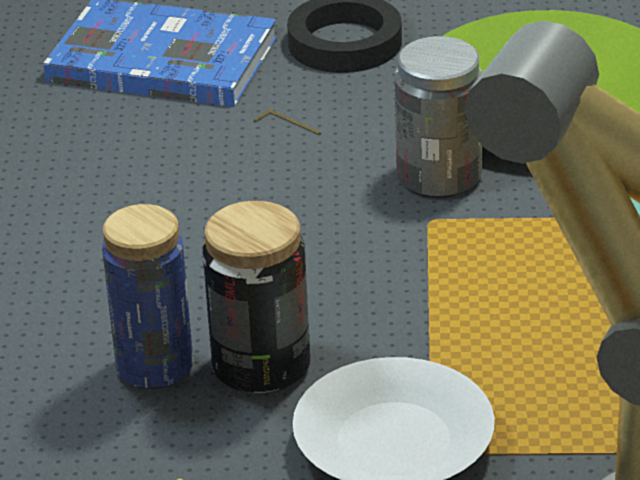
Which is the far one, the hex key at column 288, row 119 or the surface at column 591, row 126?
the hex key at column 288, row 119

How far is the plate at column 393, row 421 from me, looking through this camera? Use feet.
roughly 5.5ft

Please report the distance between the lens and the surface at column 53, row 349. Use feet.
roughly 5.8ft

